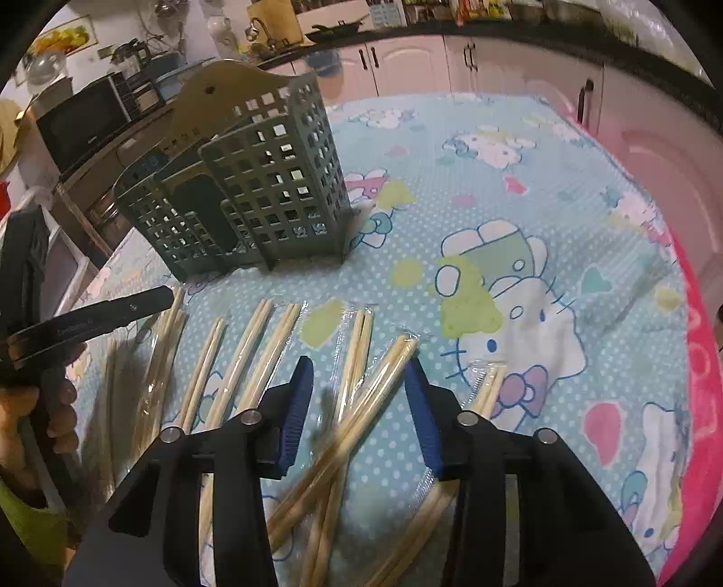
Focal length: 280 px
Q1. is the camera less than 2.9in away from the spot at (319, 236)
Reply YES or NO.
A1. NO.

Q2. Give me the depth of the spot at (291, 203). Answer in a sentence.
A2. The distance from the camera to the spot at (291, 203) is 6.4in.

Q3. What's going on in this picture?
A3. A black gripper is held over pairs of plastic-wrapped chopsticks on a blue cartoon-cat tablecloth, with a perforated holder behind them and a kitchen in the background.

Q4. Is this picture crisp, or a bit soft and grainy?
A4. It looks a bit soft and grainy, with dark rounded corners.

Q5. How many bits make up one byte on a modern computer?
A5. Eight bits

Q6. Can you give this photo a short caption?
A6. Gripper reaching for wrapped chopsticks

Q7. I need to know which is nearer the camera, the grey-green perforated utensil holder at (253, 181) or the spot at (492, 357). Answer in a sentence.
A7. Of the grey-green perforated utensil holder at (253, 181) and the spot at (492, 357), the shallower in depth is the spot at (492, 357).

